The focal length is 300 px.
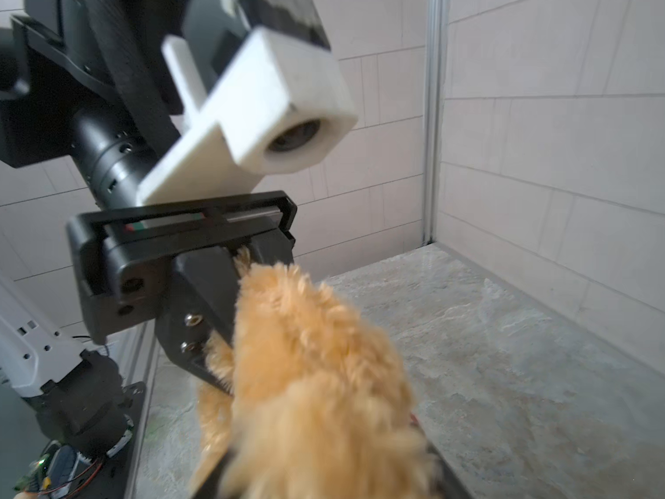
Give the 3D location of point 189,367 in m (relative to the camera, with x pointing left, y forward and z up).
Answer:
(0.067, 0.133, -0.052)

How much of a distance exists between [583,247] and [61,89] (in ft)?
2.173

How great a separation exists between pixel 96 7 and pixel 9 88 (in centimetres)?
7.0

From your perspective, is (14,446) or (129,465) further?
(14,446)

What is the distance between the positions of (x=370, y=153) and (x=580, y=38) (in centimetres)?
39.7

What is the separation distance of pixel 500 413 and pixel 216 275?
17.55 inches

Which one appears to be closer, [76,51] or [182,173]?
[182,173]

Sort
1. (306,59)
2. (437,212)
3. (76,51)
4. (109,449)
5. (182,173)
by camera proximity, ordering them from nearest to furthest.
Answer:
1. (306,59)
2. (182,173)
3. (76,51)
4. (109,449)
5. (437,212)

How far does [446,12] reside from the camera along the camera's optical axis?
26.01 inches

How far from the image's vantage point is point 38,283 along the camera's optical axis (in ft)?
1.935

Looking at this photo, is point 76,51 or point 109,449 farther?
point 109,449

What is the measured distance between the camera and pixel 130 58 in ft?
0.409

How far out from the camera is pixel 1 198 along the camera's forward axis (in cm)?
52.8

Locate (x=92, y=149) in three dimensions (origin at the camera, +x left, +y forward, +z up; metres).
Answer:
(0.118, 0.146, 0.046)

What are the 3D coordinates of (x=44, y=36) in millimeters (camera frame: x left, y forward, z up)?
(127, 135, 88)

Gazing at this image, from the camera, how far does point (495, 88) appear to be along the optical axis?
0.597m

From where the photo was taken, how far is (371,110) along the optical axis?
0.711 m

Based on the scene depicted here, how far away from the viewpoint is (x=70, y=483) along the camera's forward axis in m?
0.361

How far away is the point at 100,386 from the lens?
36.6 cm

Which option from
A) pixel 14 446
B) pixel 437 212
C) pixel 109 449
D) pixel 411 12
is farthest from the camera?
pixel 437 212

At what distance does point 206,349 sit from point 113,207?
75mm

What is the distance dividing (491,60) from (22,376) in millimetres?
841

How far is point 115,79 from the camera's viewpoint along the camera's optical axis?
4.93 inches
